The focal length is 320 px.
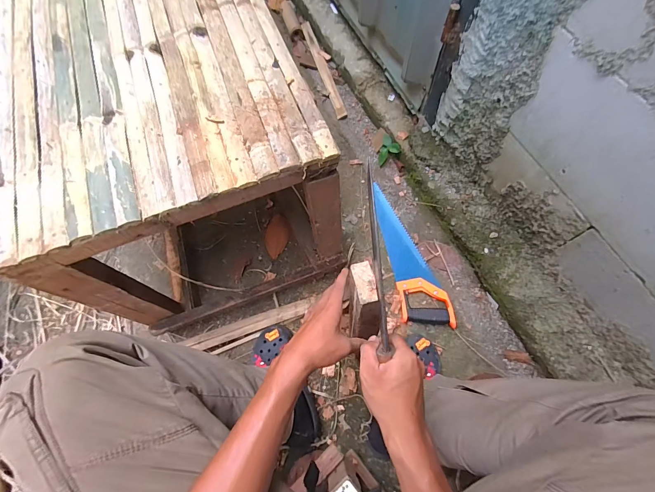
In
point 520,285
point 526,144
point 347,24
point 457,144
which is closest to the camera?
point 526,144

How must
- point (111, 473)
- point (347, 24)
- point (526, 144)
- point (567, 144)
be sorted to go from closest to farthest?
point (111, 473) < point (567, 144) < point (526, 144) < point (347, 24)

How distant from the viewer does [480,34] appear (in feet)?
2.031

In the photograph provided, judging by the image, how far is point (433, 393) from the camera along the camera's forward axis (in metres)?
0.544

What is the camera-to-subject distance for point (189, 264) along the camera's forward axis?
2.683ft

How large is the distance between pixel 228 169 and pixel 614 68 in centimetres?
55.7

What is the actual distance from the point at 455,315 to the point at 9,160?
869mm

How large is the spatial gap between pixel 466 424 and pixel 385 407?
184mm

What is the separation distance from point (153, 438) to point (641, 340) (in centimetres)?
78.2

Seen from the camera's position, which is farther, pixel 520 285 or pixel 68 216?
pixel 520 285

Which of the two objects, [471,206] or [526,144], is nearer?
[526,144]

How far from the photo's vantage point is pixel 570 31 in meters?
0.487

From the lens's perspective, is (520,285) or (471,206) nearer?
(520,285)

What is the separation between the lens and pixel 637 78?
0.436 metres

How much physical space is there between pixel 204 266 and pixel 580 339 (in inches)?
34.30

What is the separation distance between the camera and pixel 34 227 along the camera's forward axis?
40.9cm

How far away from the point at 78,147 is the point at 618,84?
775 mm

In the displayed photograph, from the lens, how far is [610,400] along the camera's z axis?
0.350 meters

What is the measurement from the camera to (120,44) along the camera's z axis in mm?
549

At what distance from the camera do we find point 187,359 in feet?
1.475

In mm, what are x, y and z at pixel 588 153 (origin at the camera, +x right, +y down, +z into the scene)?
(434, -154, 538)

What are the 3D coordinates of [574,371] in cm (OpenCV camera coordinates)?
(51.5, 26.1, 67.5)

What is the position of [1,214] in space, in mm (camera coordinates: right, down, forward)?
(-422, -41, 418)
